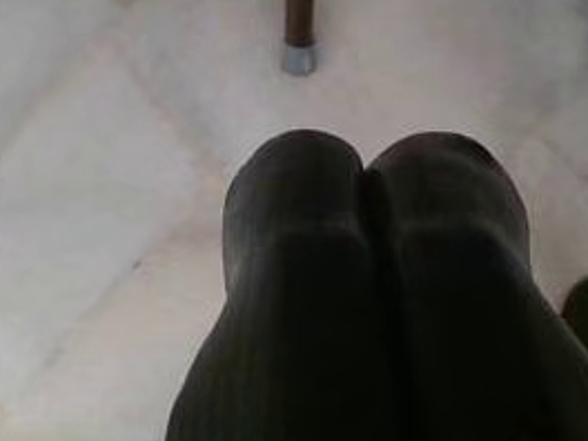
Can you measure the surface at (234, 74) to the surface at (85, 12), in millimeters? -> Estimated: 126 mm.
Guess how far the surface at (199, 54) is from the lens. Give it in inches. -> Its depth is about 26.2 in.
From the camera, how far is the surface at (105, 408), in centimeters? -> About 67.2 cm from the camera.
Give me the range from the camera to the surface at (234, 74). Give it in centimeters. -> Around 66.1 cm.
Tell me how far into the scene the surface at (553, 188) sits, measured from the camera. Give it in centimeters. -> Close to 63.3 cm.
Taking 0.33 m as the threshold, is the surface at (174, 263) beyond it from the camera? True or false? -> true
